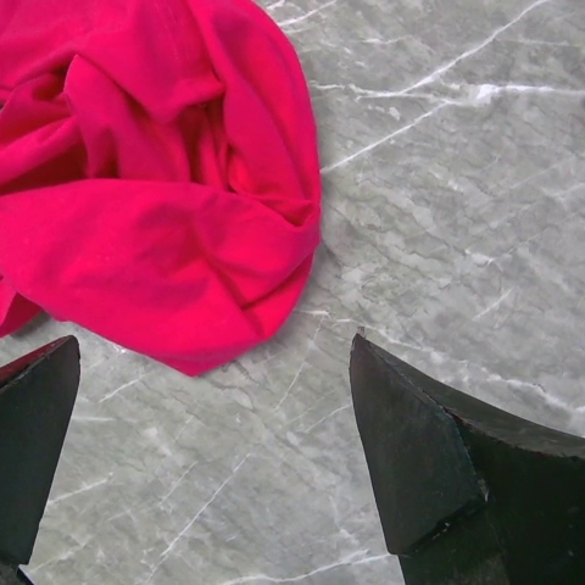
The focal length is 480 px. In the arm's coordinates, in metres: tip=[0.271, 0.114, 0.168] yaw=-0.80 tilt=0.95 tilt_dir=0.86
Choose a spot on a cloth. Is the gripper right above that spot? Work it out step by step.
Cloth: at (134, 200)
Where the gripper would land: (248, 337)
Offset right in the picture ≈ -0.057 m
Offset up in the picture ≈ 0.072 m
Picture right, in the arm's axes = (cos(yaw), sin(yaw)) = (cos(-0.80), sin(-0.80)) = (0.697, -0.717)
Picture up, in the arm's axes = (-sin(yaw), cos(yaw)) = (0.717, 0.697)
Move = offset right × picture right + offset up × picture up = -0.057 × (0.697, -0.717) + 0.072 × (0.717, 0.697) = (0.012, 0.091) m
New position = tip + move = (0.271, 0.114) + (0.012, 0.091) = (0.283, 0.205) m
Distance to move = √(0.012² + 0.091²) = 0.092 m
Lined up (within 0.02 m)? 0.092 ≥ 0.02, so no
